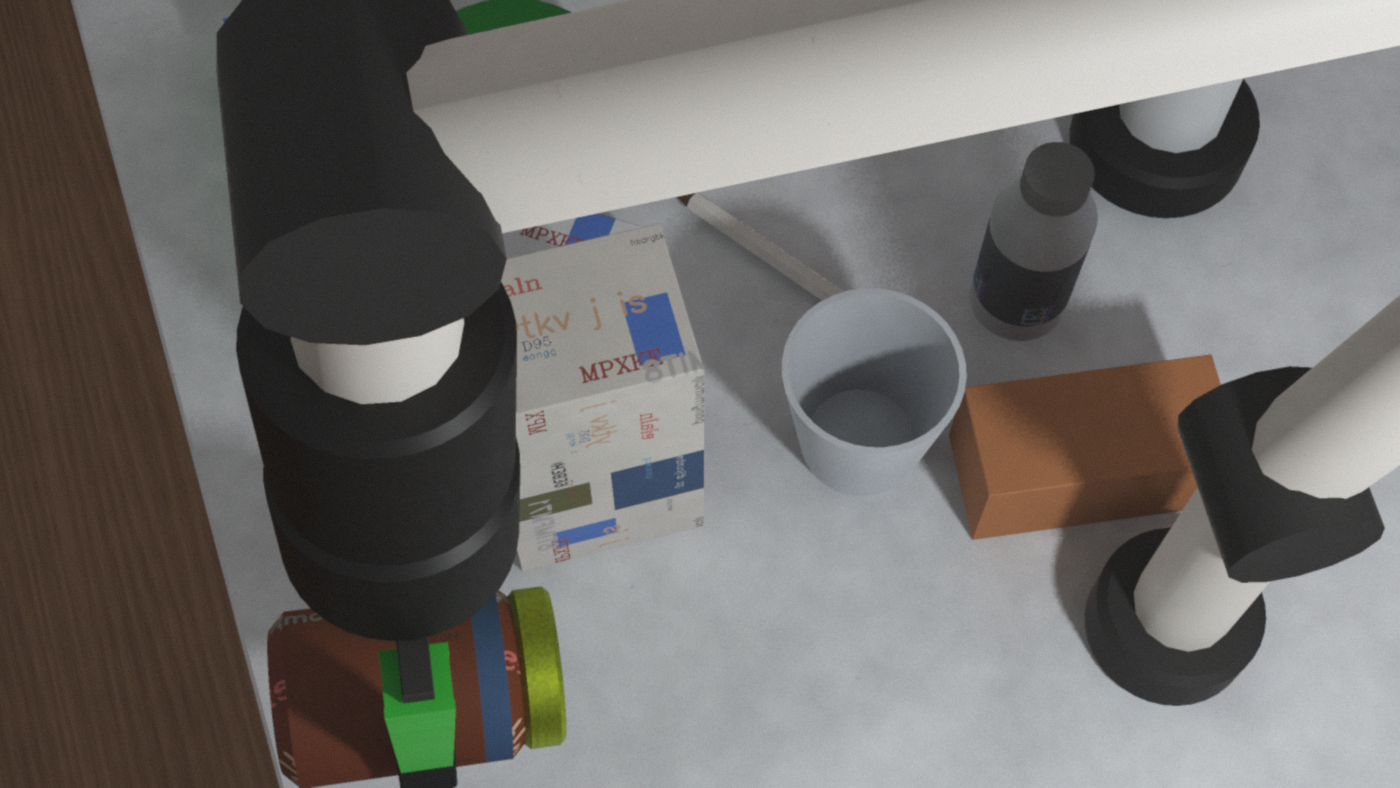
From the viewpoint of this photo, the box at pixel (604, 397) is 26.9 inches away.
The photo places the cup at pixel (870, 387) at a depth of 33.7 inches.
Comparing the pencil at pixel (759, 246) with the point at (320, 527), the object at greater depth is the pencil at pixel (759, 246).
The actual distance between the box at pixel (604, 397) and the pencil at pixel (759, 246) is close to 8.8 inches.
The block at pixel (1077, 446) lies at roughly 31.2 inches from the camera.
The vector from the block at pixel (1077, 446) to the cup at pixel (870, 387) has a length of 4.3 inches.
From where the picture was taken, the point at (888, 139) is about 14.8 inches away.
